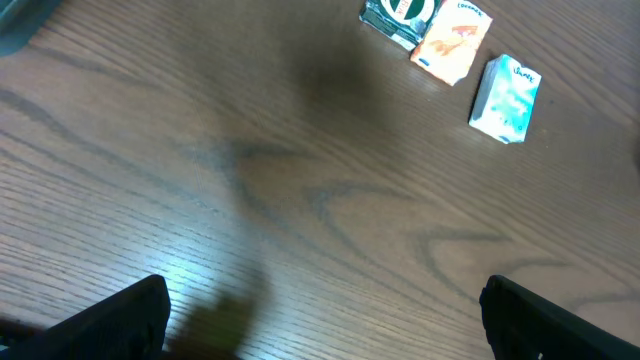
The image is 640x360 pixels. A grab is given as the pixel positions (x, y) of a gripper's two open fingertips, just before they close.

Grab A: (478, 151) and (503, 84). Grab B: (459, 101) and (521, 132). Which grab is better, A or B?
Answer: B

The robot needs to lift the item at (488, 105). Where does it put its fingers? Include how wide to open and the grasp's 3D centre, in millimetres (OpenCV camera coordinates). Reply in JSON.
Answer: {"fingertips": [[454, 106], [521, 145]], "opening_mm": 89, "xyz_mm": [170, -55, 329]}

